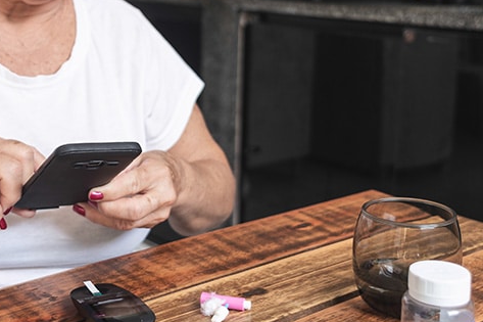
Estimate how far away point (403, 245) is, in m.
0.756
